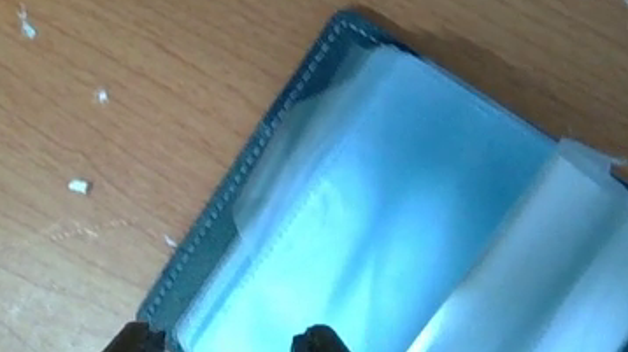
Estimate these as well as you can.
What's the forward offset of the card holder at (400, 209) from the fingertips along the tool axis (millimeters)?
The card holder at (400, 209): 63mm.
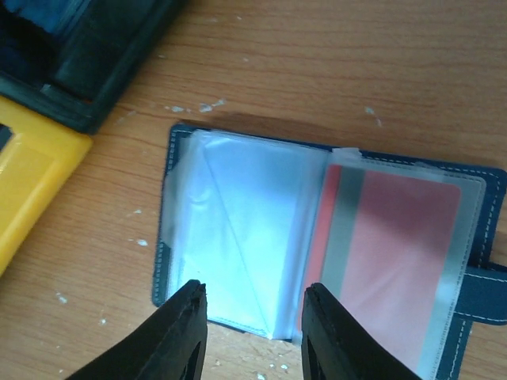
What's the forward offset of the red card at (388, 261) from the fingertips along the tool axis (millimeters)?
The red card at (388, 261): 33mm.
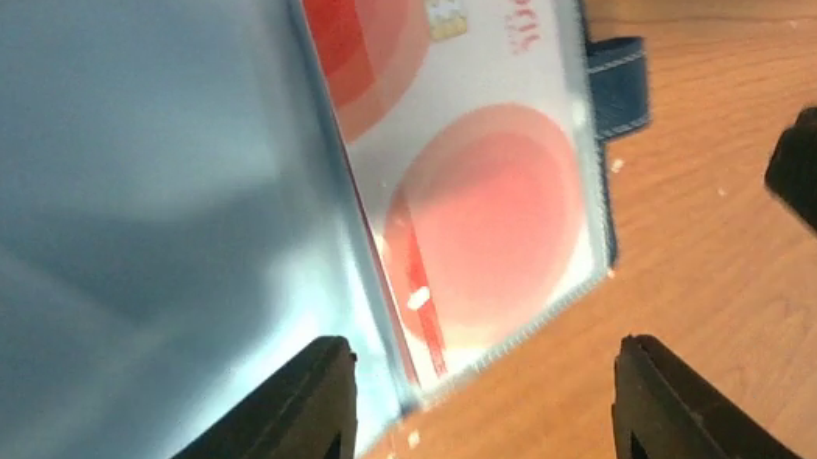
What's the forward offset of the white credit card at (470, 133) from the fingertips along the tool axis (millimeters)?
The white credit card at (470, 133): 41mm.
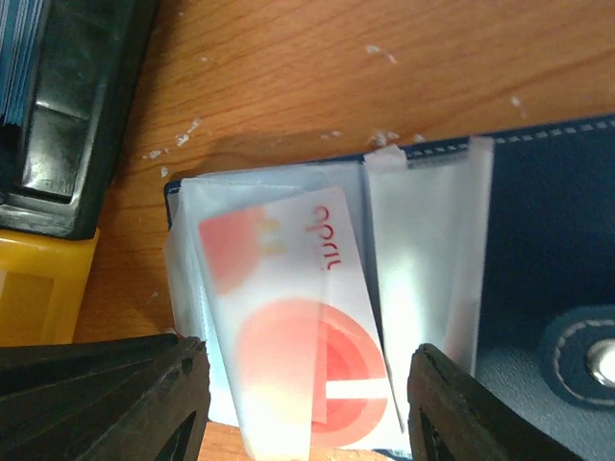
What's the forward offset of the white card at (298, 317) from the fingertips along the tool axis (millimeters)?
The white card at (298, 317): 24mm.
